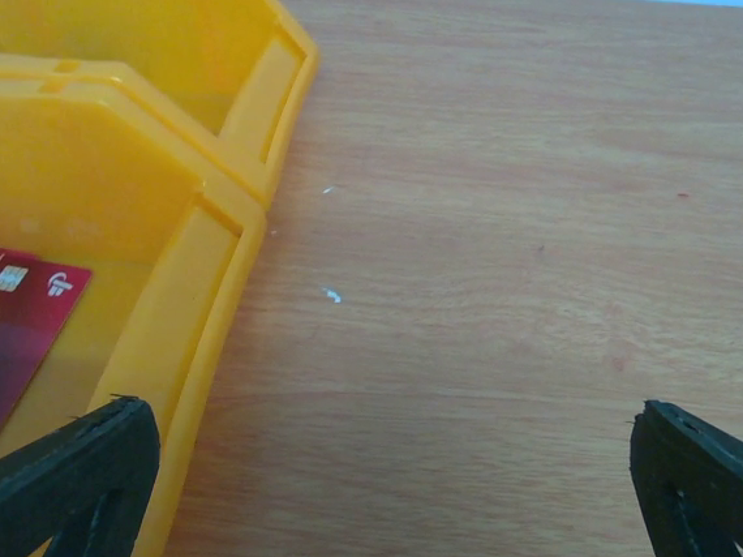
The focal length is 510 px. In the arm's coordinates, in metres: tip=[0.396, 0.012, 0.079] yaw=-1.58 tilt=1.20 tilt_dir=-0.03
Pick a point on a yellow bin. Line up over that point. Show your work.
Yellow bin: at (175, 20)
Going straight down, the gripper lands at: (382, 532)
Error right in the picture ≈ -0.112 m
Error up in the picture ≈ 0.217 m
Picture right, in the arm's axes = (cos(yaw), sin(yaw)) = (cos(-1.58), sin(-1.58)) = (-0.009, -1.000)
Picture up, in the arm's axes = (-sin(yaw), cos(yaw)) = (1.000, -0.009)
Move = error right × picture right + error up × picture up = -0.112 × (-0.009, -1.000) + 0.217 × (1.000, -0.009) = (0.218, 0.110) m
Target = tip + move = (0.396, 0.012) + (0.218, 0.110) = (0.614, 0.122) m
Distance to move = √(0.218² + 0.110²) = 0.244 m
Lined up to begin with (within 0.02 m)? 0.244 ≥ 0.02, so no
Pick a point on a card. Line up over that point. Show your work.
Card: at (29, 295)
Going straight down, the gripper lands at: (382, 532)
Error right in the picture ≈ -0.134 m
Error up in the picture ≈ 0.074 m
Picture right, in the arm's axes = (cos(yaw), sin(yaw)) = (cos(-1.58), sin(-1.58)) = (-0.009, -1.000)
Picture up, in the arm's axes = (-sin(yaw), cos(yaw)) = (1.000, -0.009)
Move = error right × picture right + error up × picture up = -0.134 × (-0.009, -1.000) + 0.074 × (1.000, -0.009) = (0.075, 0.133) m
Target = tip + move = (0.396, 0.012) + (0.075, 0.133) = (0.471, 0.145) m
Distance to move = √(0.075² + 0.133²) = 0.153 m
Lined up to begin with (within 0.02 m)? 0.153 ≥ 0.02, so no
